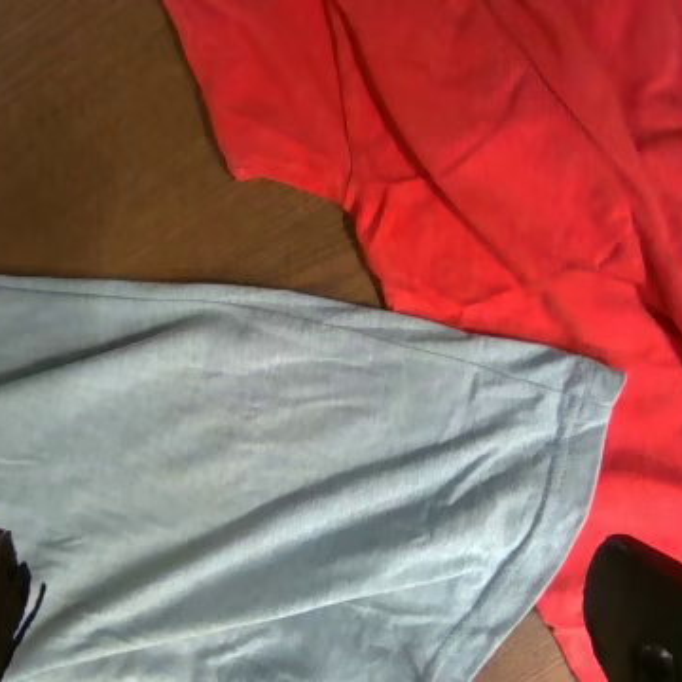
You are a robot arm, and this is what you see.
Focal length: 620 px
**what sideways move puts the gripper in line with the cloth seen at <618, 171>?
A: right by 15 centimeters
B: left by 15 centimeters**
A

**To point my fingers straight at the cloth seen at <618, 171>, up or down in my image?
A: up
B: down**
A

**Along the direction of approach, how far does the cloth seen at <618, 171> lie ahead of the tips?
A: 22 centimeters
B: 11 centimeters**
A

